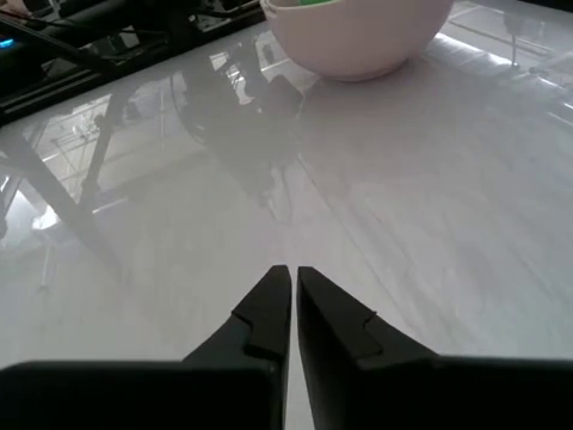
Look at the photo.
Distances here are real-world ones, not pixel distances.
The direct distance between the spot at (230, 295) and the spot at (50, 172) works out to 0.322 m.
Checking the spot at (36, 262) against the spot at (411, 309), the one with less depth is the spot at (411, 309).
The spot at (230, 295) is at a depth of 0.232 m.
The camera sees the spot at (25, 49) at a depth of 0.580 m.
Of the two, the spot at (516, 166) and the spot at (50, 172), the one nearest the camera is the spot at (516, 166).
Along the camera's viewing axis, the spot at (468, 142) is 0.285 m out.
